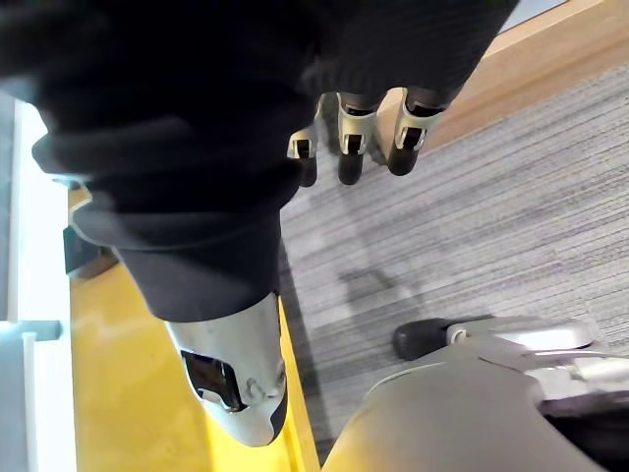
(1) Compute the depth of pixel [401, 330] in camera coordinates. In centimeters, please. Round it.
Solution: 58 centimeters.
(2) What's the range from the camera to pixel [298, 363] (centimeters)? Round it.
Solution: 65 centimeters.
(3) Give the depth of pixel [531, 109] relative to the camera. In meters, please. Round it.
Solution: 0.58 meters.
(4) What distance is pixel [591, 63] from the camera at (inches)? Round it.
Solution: 20 inches.
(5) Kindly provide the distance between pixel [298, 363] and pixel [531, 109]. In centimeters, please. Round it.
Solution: 69 centimeters.
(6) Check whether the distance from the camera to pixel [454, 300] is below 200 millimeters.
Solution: No.
